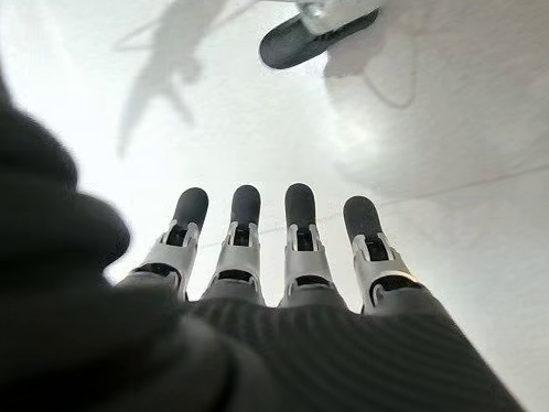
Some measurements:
Prompt: From the camera, how far is the floor near [494, 78]?
A. 0.386 m
B. 0.679 m
Response: A

Prompt: From the camera, how far is the spot at pixel [324, 154]?
A. 0.892 m
B. 0.454 m
C. 0.231 m
Response: B

Prompt: From the camera, how far is the spot at pixel [545, 201]?
A. 0.585 m
B. 0.402 m
C. 0.276 m
D. 0.190 m
Response: B

Prompt: From the camera, how far is the spot at pixel [236, 125]?
A. 1.046 m
B. 0.503 m
C. 2.175 m
D. 0.242 m
Response: B

Prompt: From the camera, how far is the spot at pixel [422, 304]?
A. 0.099 m
B. 0.146 m
Response: A

Prompt: From the camera, how far is the spot at pixel [490, 182]?
A. 0.410 m
B. 2.031 m
C. 0.699 m
D. 1.191 m
Response: A

Prompt: How far off is the spot at pixel [519, 266] from whoever took this picture?
A. 0.768 m
B. 0.426 m
Response: B

